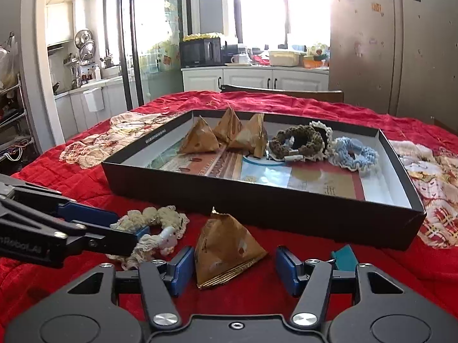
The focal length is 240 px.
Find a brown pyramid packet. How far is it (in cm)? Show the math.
Location: (199, 139)
Edges: (187, 133), (212, 151)
Size in pixels = √((212 − 187)² + (151 − 133)²) = 31 px
Actual size ≈ 4.1 cm
Distance from the camera = focal length × actual size / size in pixels = 240 × 4.1 / 31 = 31.7 cm
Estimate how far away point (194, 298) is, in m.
0.142
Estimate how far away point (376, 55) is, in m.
1.004
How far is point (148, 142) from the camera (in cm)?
30.8
